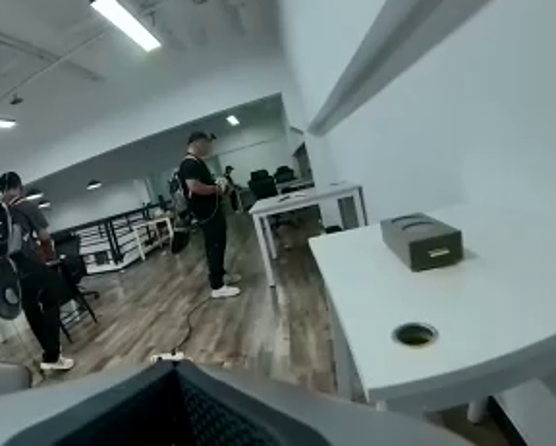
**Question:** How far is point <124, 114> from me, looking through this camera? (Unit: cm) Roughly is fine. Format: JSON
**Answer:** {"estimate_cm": 438}

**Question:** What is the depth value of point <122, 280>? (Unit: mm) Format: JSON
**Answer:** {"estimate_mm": 4158}

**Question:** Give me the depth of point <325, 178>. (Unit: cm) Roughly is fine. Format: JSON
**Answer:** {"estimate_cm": 436}

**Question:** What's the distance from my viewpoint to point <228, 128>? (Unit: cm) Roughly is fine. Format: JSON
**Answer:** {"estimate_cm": 568}

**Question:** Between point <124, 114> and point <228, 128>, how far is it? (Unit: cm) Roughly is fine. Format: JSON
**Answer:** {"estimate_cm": 209}

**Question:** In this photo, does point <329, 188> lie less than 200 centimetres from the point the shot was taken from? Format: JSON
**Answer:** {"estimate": false}

